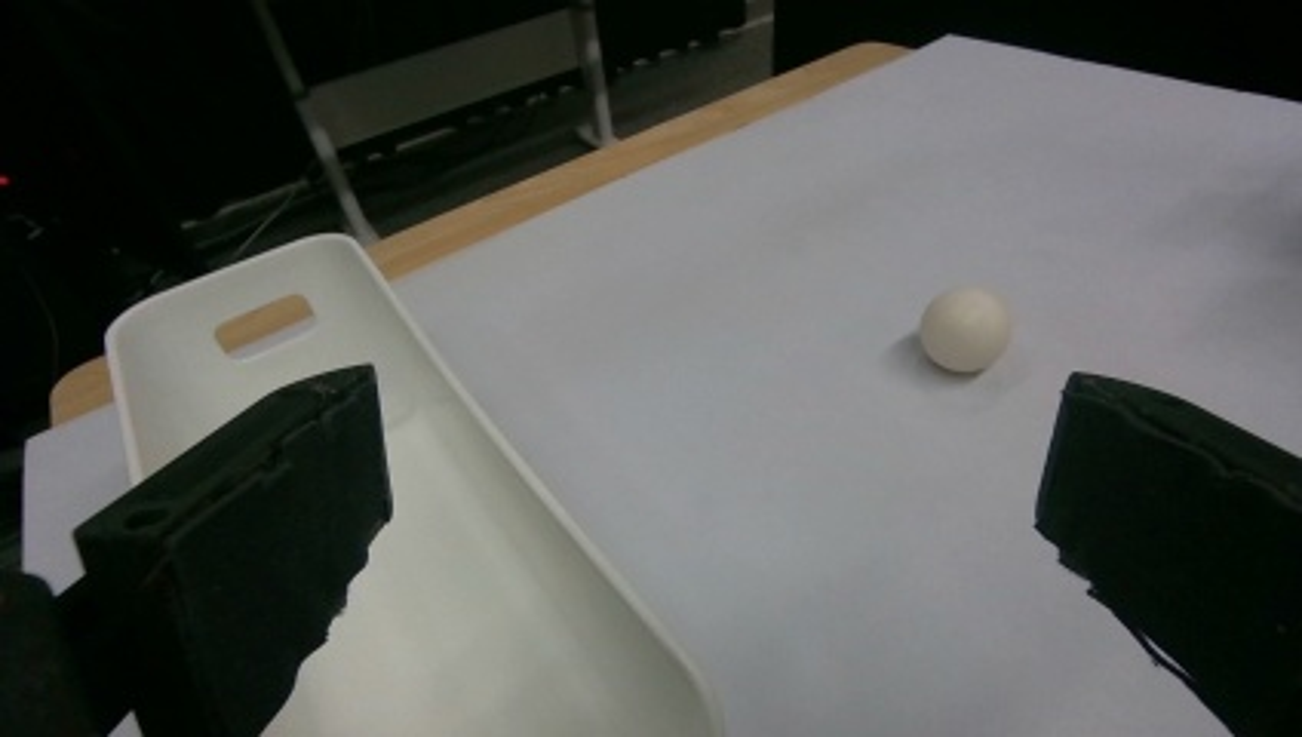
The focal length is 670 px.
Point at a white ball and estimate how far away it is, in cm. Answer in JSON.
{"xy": [965, 330], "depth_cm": 30.0}
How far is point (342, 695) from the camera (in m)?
0.236
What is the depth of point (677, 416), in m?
0.320
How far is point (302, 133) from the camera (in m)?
1.570
